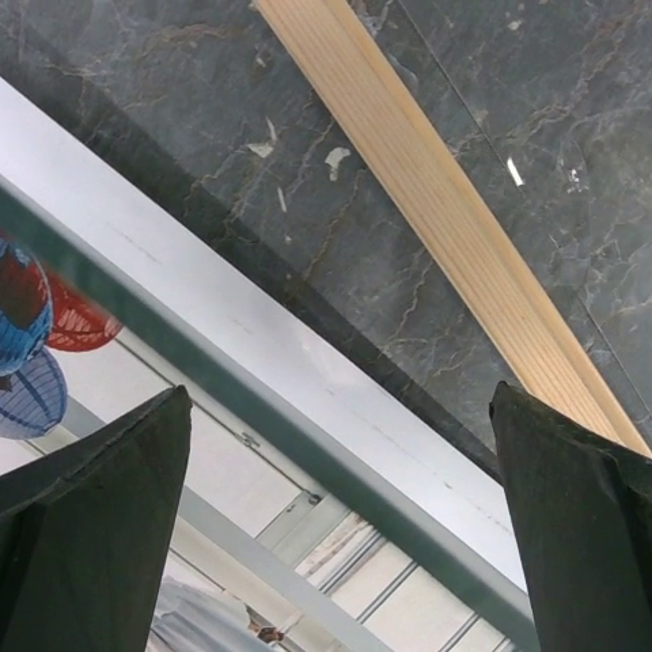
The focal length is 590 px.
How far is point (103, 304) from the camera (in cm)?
19.9
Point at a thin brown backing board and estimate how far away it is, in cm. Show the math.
Pixel: (318, 27)
Endpoints: (427, 246), (486, 205)
Size in the image = sqrt((486 - 427)^2 + (246 - 205)^2) = 72 px
Physical size: about 2.2 cm
Distance = focal length * physical size / size in the image = 590 * 2.2 / 72 = 18.0 cm
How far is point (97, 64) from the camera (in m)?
0.194
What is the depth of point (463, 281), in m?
0.193
